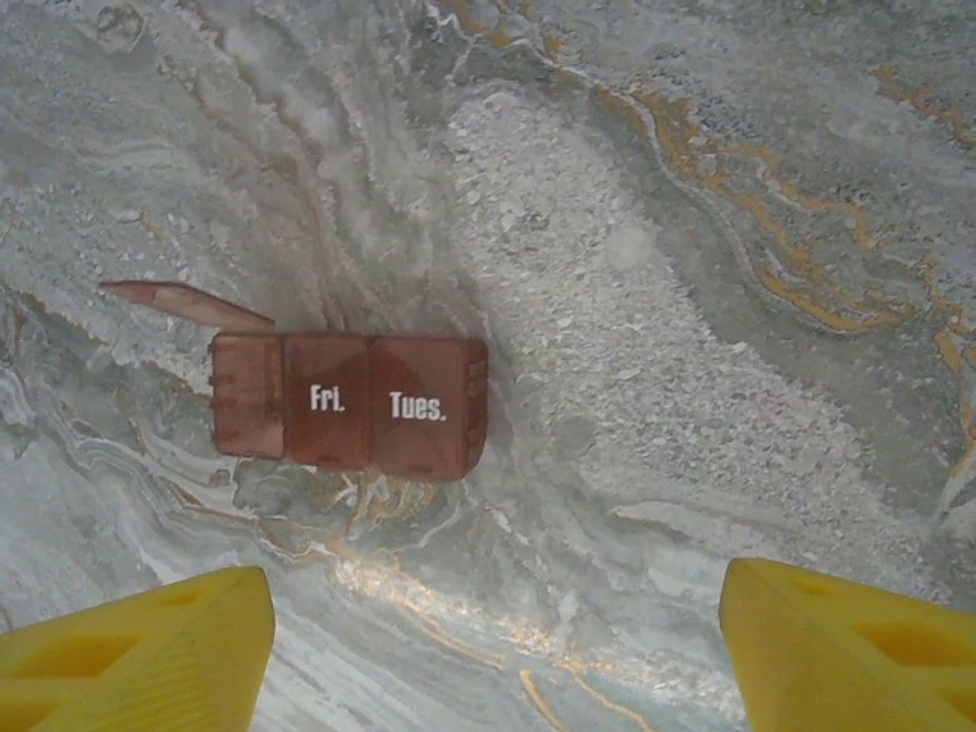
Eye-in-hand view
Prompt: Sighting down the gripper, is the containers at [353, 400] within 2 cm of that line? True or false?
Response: False

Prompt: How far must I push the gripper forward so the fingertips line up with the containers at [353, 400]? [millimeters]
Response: 78 mm ahead.

